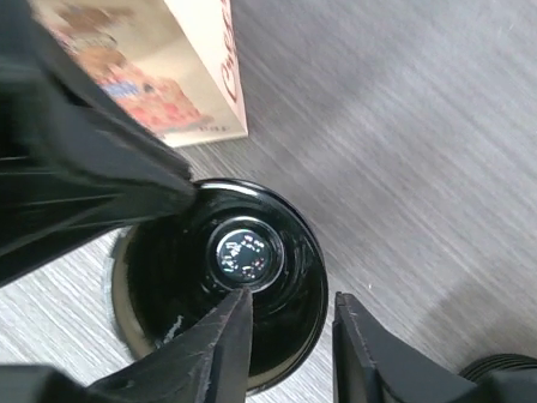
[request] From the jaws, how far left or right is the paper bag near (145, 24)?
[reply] left by 58 millimeters
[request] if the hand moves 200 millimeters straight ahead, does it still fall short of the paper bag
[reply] no
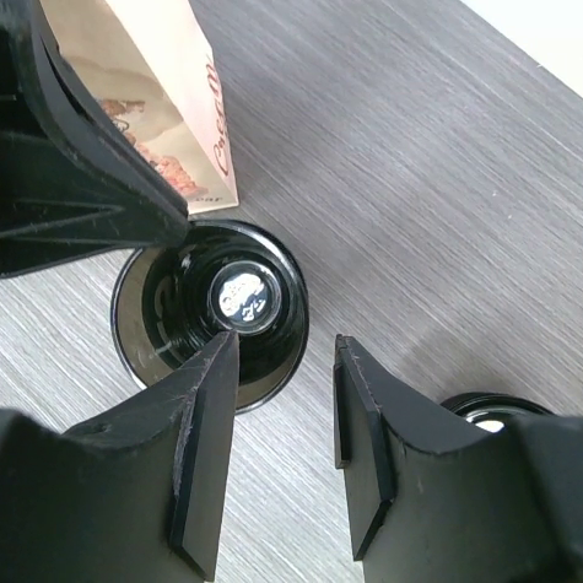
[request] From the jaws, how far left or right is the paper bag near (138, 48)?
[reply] left by 60 millimeters
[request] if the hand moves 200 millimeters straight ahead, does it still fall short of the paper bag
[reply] no
